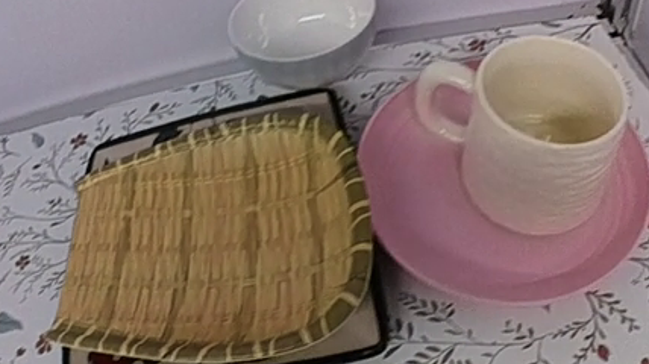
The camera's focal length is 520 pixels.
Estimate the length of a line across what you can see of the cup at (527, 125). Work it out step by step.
Real size ≈ 12.0 cm
Opposite edges: (503, 42), (558, 232)
Size in the image = sqrt((558 - 503)^2 + (232 - 42)^2) = 198 px
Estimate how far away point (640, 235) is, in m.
0.274
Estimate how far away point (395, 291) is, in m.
0.309
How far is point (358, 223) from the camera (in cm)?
29.2
